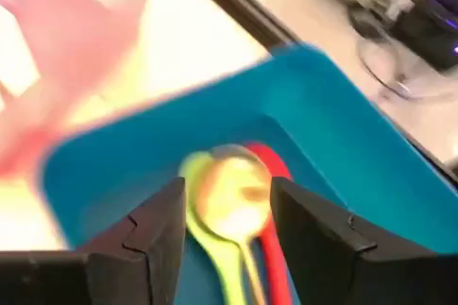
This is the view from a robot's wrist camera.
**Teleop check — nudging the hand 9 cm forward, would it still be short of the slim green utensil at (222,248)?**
No.

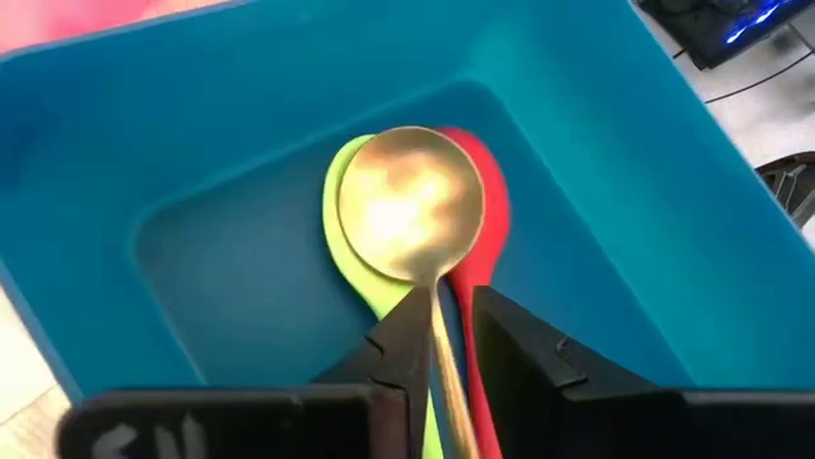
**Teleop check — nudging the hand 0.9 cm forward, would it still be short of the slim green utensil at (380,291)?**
Yes.

